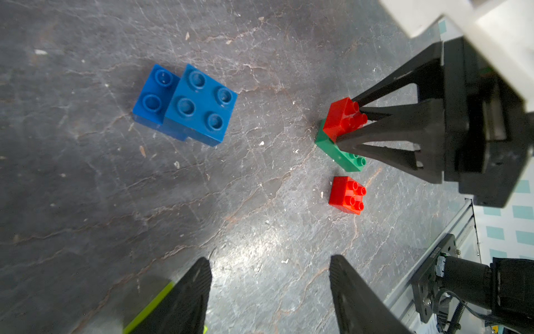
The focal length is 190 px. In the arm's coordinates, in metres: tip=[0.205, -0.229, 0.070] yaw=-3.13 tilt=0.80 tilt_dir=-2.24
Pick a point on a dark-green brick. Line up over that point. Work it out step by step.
Dark-green brick: pixel (346, 163)
Going straight down, the gripper lands at: (226, 241)
Gap right in the picture ≈ 0.134 m
Gap up in the picture ≈ 0.063 m
Picture right, in the arm's axes = (cos(yaw), sin(yaw)) = (cos(-3.13), sin(-3.13)) = (-1.000, -0.012)
Picture up, in the arm's axes = (-sin(yaw), cos(yaw)) = (0.012, -1.000)
Move = gap right * picture right + gap up * picture up = 0.134 * (-1.000, -0.012) + 0.063 * (0.012, -1.000) = (-0.133, -0.065) m
Goal = tip + move = (0.205, -0.229) + (-0.133, -0.065) = (0.072, -0.294) m
Distance to move = sqrt((-0.133)^2 + (-0.065)^2) = 0.148 m
Lined up before the move (within 0.02 m)? 0.148 >= 0.02, so no
